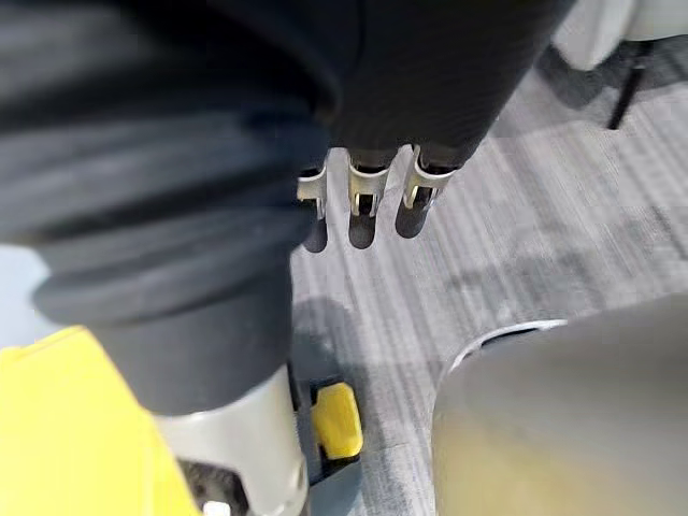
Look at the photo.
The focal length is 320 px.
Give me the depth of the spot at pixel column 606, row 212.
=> 0.496 metres
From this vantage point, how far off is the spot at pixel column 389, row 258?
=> 0.626 metres
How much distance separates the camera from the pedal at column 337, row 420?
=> 0.543 metres
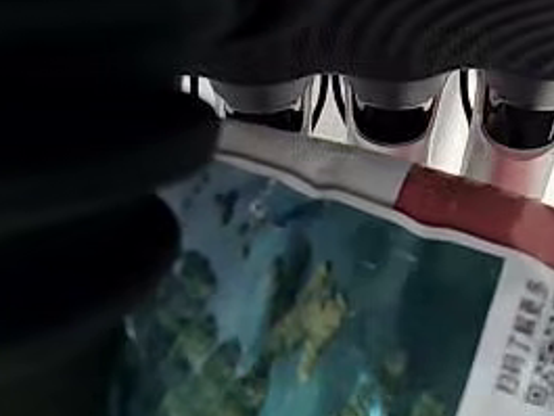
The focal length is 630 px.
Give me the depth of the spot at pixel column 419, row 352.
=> 0.070 metres
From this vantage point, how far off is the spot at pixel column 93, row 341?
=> 0.064 metres
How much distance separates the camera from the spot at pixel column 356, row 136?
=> 0.127 metres
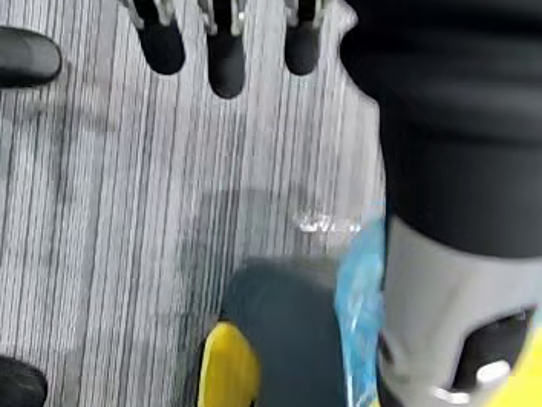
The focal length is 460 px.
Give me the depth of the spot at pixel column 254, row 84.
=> 0.622 metres
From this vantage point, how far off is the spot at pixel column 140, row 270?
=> 0.598 metres
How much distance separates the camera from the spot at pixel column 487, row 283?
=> 0.070 metres
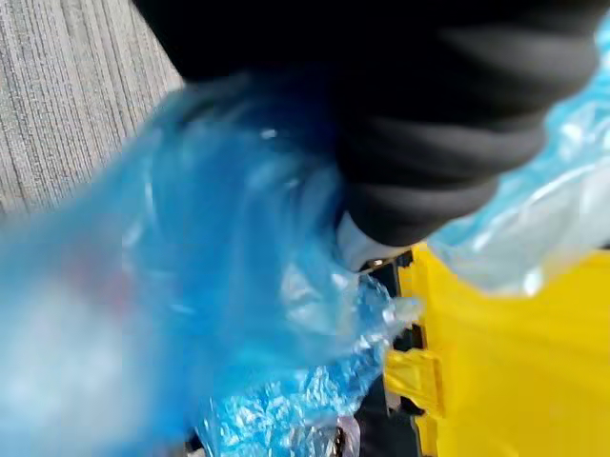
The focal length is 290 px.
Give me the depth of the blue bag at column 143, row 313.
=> 0.113 metres
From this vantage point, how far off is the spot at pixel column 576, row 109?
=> 0.078 metres
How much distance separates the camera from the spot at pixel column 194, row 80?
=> 0.080 metres
